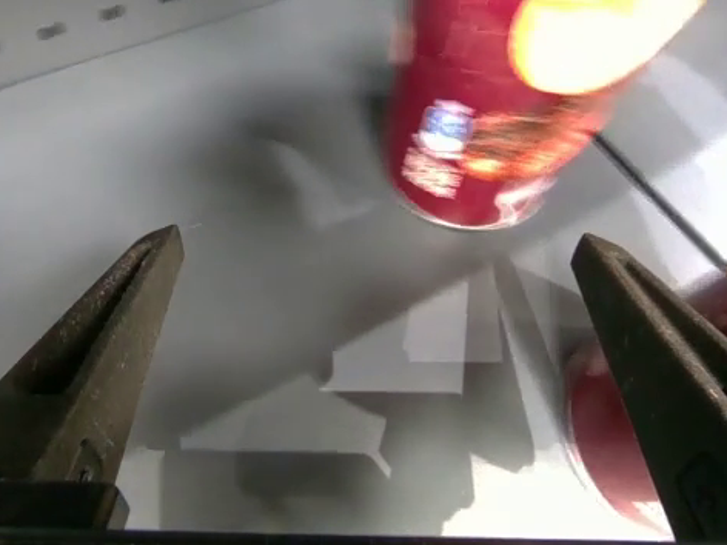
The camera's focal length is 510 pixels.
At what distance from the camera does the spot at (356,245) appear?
Around 0.182 m.

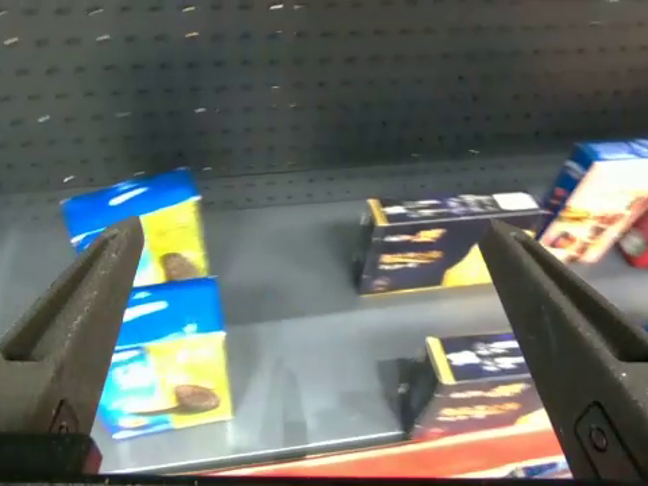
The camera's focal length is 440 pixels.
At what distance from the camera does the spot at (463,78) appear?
Around 0.466 m.

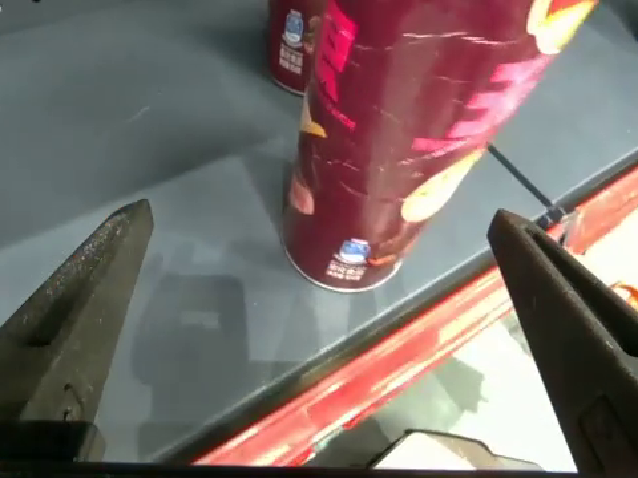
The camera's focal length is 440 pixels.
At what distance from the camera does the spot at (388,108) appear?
Around 0.125 m.

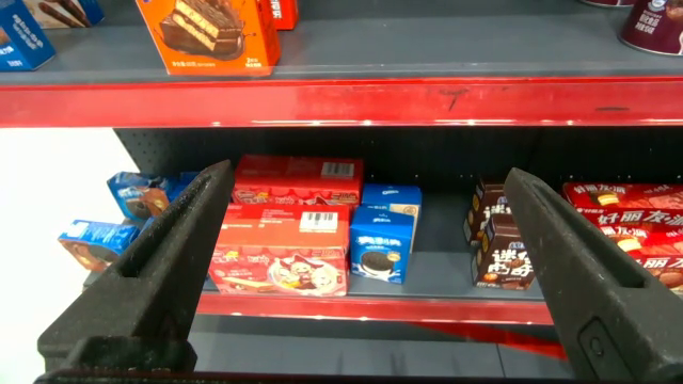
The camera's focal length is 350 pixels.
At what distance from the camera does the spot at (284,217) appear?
Around 0.675 m.

